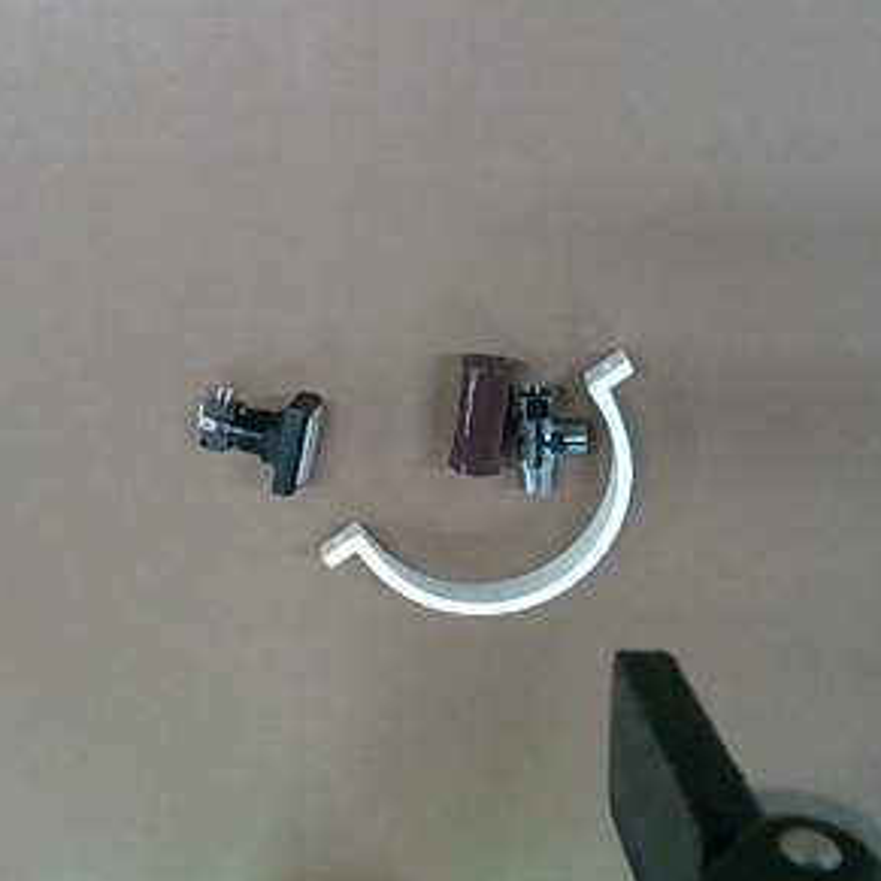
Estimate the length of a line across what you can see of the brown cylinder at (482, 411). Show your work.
Real size: about 6.5 cm
Edges: (475, 475), (490, 354)
Size in pixels = sqrt((490 - 475)^2 + (475 - 354)^2) = 122 px
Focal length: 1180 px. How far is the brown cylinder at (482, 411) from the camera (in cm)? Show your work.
Depth = focal length * real size / size in pixels = 1180 * 6.5 / 122 = 62.9 cm
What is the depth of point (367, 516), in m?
0.663
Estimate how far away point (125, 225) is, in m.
0.638
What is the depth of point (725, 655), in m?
0.668
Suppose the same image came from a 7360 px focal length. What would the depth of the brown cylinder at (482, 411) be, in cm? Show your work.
Depth = focal length * real size / size in pixels = 7360 * 6.5 / 122 = 392.1 cm
